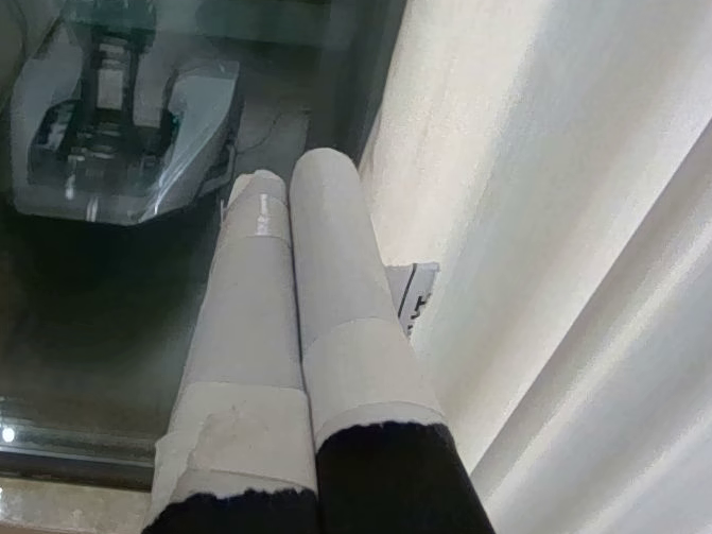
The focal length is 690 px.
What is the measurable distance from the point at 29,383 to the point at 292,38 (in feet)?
2.28

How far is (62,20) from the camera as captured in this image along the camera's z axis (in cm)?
55.2

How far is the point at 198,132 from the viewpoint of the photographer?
0.65 meters

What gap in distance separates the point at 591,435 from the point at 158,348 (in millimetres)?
532

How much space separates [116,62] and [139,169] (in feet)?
0.41

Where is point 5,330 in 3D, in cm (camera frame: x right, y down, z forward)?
(-48.0, 9.0, 87.4)

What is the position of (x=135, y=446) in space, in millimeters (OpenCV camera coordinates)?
(-373, 305, 1118)

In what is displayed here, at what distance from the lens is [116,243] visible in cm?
75.7

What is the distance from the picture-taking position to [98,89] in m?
0.61

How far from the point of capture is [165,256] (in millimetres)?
776

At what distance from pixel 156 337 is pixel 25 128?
35.0cm

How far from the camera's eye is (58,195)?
70.2 centimetres

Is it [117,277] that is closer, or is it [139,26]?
[139,26]

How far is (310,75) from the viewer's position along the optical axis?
0.60 m

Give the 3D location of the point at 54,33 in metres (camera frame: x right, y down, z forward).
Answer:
(-0.267, -0.208, 0.562)

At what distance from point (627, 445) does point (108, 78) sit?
2.010 feet

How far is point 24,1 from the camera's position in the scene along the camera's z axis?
53.6cm

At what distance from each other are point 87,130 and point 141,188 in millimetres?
88

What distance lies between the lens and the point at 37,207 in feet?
2.34

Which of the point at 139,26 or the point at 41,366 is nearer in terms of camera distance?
the point at 139,26
